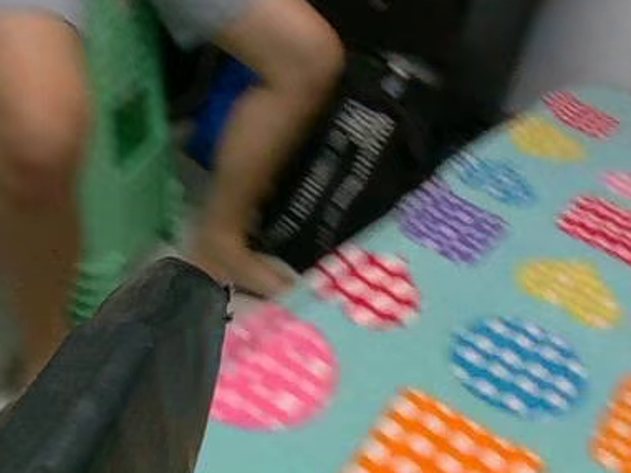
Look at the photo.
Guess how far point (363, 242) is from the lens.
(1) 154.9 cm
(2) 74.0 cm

2

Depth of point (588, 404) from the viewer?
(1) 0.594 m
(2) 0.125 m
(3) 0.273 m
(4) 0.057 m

1

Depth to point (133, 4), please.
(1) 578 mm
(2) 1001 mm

2

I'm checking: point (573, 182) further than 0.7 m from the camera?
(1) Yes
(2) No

1

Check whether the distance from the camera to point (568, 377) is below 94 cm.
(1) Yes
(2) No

1

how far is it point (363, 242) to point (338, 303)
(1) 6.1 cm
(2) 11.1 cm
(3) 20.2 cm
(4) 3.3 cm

2

